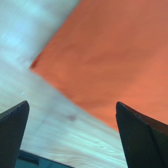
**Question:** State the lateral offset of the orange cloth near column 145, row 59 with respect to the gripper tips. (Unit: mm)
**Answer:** Right 112 mm

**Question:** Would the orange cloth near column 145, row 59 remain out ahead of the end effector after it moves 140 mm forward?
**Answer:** No

